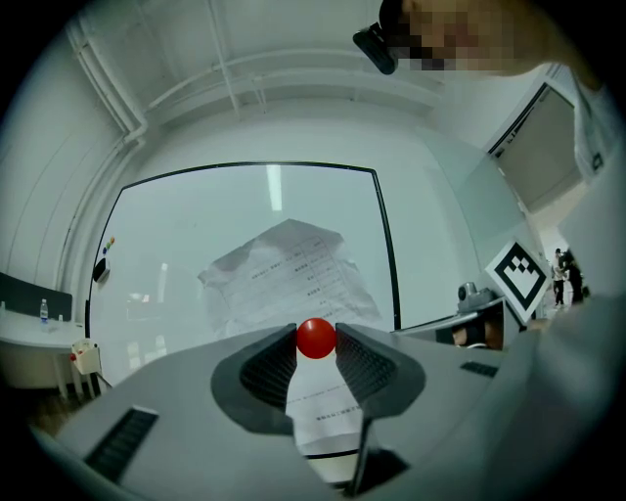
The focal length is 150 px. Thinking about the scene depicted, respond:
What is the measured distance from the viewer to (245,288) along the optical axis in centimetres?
31.9

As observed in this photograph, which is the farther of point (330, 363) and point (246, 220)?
point (246, 220)

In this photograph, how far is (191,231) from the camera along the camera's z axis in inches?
13.38

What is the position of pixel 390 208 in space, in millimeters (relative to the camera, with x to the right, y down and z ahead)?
(243, -130, 424)

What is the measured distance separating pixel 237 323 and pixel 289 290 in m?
0.14

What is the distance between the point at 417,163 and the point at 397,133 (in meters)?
0.23

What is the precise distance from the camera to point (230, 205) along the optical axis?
0.37m

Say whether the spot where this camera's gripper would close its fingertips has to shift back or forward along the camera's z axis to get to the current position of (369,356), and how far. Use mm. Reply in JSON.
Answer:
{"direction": "back", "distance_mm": 42}

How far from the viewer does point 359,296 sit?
0.34m

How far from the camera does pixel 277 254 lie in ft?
1.12

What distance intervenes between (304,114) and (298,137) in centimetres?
19.9

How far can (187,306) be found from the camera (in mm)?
290

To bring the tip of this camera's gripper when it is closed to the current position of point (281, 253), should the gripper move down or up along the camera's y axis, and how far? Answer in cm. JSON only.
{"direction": "up", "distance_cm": 4.5}

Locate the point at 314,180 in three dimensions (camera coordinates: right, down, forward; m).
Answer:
(0.004, -0.207, 0.414)

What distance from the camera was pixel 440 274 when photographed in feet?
1.27

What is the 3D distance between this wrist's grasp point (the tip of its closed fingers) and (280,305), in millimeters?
237

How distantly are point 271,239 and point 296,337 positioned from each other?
0.28 m

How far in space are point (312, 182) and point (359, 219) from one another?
0.571ft

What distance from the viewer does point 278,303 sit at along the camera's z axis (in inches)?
12.61

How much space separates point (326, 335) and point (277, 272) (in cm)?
24.8

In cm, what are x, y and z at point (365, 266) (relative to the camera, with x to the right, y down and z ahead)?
(13.2, 4.2, 36.1)

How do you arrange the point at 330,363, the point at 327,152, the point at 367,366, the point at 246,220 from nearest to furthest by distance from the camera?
the point at 367,366
the point at 330,363
the point at 246,220
the point at 327,152

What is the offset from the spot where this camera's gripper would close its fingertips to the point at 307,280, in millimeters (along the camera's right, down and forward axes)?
(-21, 17, 230)

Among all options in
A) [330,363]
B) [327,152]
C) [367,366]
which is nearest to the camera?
[367,366]

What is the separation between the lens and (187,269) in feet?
1.03

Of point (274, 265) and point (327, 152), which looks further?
point (327, 152)

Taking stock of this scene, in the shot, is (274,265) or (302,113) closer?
(274,265)
